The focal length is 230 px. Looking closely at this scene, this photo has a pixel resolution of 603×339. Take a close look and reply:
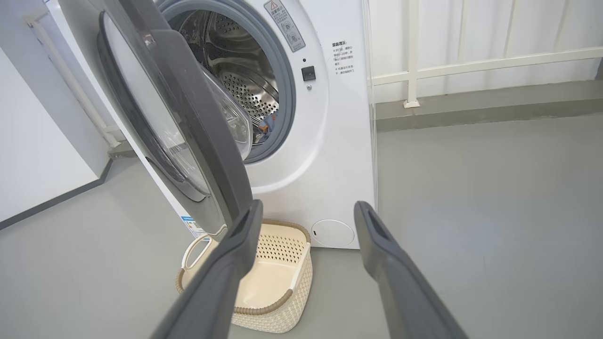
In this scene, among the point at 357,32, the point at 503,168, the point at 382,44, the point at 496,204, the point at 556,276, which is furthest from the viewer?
the point at 382,44

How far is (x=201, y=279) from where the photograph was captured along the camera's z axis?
0.200 feet

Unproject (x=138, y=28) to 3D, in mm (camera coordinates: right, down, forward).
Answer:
(-119, -104, 164)

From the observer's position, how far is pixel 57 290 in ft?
2.403

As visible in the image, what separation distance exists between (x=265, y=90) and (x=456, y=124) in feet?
2.995

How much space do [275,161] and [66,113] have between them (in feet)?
5.414

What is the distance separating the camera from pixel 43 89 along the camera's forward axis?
122.7cm

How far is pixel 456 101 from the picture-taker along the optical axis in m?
1.106

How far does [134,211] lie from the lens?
41.81 inches

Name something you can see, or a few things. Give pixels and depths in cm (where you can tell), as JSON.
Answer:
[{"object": "white railing", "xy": [471, 66], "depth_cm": 102.1}, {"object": "white wall", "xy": [37, 155]}, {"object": "steel drum", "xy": [245, 84], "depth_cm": 77.2}, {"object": "basket", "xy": [277, 308], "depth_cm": 37.9}]

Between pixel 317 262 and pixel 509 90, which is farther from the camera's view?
pixel 509 90

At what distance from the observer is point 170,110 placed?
188 mm

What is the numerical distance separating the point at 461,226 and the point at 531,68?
989 mm

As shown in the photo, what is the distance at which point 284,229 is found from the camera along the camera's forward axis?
0.576 metres

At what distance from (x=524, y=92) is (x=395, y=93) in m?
0.580

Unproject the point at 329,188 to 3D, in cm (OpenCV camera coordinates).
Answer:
(6.2, 4.0, 49.8)

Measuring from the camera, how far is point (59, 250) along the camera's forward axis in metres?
0.933

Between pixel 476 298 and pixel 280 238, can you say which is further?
pixel 280 238
